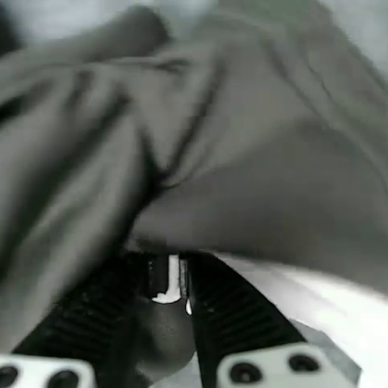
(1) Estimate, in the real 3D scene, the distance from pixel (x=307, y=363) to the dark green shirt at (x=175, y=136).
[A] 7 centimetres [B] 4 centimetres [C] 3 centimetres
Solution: [A] 7 centimetres
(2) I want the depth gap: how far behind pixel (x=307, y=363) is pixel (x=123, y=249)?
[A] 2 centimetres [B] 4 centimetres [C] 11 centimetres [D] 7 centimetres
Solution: [B] 4 centimetres
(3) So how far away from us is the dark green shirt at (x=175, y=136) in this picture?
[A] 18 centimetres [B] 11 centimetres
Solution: [B] 11 centimetres
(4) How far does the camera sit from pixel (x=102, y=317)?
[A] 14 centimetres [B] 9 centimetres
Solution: [B] 9 centimetres
